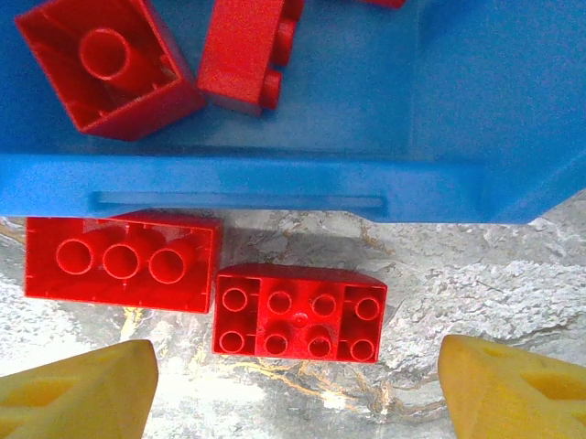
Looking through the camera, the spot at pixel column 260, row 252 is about 14.9 cm away.
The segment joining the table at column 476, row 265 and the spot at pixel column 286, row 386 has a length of 9.9 cm.
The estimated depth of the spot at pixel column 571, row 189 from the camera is 7.5 cm.
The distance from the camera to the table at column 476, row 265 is 15.5 cm.
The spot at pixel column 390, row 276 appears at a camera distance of 15.3 cm.
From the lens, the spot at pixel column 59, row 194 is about 8.7 cm away.
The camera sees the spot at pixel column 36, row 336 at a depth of 14.8 cm.
